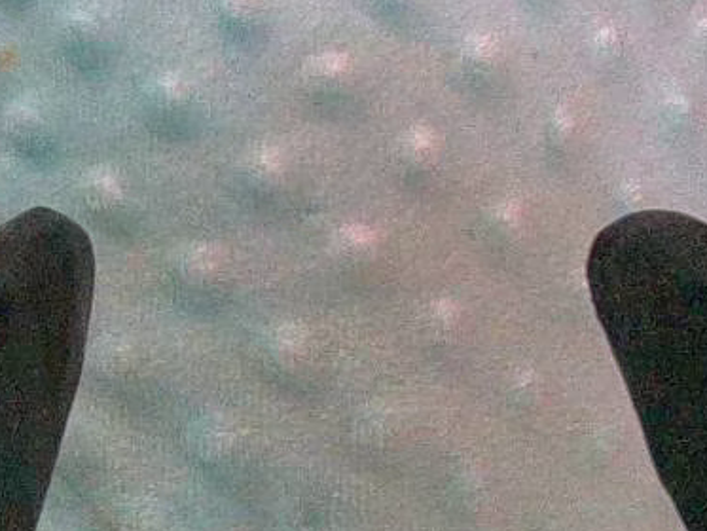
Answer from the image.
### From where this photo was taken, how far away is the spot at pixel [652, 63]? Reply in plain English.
The spot at pixel [652, 63] lies at roughly 0.148 metres from the camera.

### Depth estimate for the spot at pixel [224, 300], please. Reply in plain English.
From where the picture was taken, the spot at pixel [224, 300] is about 0.128 metres away.

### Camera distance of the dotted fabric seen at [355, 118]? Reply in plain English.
The camera is separated from the dotted fabric seen at [355, 118] by 0.126 metres.

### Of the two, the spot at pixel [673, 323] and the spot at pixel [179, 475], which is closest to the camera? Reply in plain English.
The spot at pixel [673, 323] and the spot at pixel [179, 475] differ in depth, and the closer of them is the spot at pixel [673, 323].

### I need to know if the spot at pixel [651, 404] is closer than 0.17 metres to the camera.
yes

